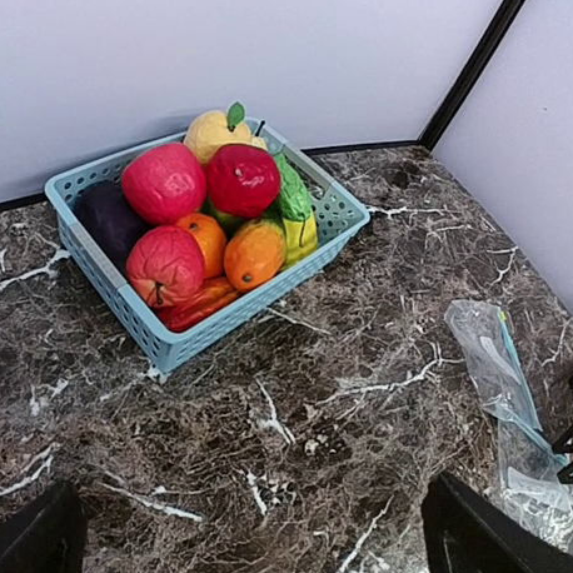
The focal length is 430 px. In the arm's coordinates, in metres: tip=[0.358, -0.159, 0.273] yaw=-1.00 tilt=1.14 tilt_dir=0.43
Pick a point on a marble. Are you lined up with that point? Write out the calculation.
Marble: pixel (285, 454)
Spot straight below the gripper: (158, 553)
Offset right in the image ~ 0.108 m
Offset up in the image ~ 0.095 m
Image right, in the arm's axes = (cos(yaw), sin(yaw)) = (cos(-1.00), sin(-1.00)) = (0.540, -0.841)
Image up, in the arm's axes = (-sin(yaw), cos(yaw)) = (0.841, 0.540)
Move = offset right * image right + offset up * image up = 0.108 * (0.540, -0.841) + 0.095 * (0.841, 0.540) = (0.138, -0.040) m
Target = tip + move = (0.358, -0.159) + (0.138, -0.040) = (0.496, -0.199) m
Distance to move = sqrt(0.138**2 + (-0.040)**2) = 0.144 m
Lined up (within 0.02 m)? 0.144 >= 0.02, so no
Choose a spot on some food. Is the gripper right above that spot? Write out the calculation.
Food: pixel (165, 179)
Spot straight below the gripper: (158, 553)
Offset right in the image ~ -0.037 m
Offset up in the image ~ 0.276 m
Image right, in the arm's axes = (cos(yaw), sin(yaw)) = (cos(-1.00), sin(-1.00)) = (0.540, -0.841)
Image up, in the arm's axes = (-sin(yaw), cos(yaw)) = (0.841, 0.540)
Move = offset right * image right + offset up * image up = -0.037 * (0.540, -0.841) + 0.276 * (0.841, 0.540) = (0.212, 0.180) m
Target = tip + move = (0.358, -0.159) + (0.212, 0.180) = (0.570, 0.021) m
Distance to move = sqrt(0.212**2 + 0.180**2) = 0.278 m
Lined up (within 0.02 m)? 0.278 >= 0.02, so no
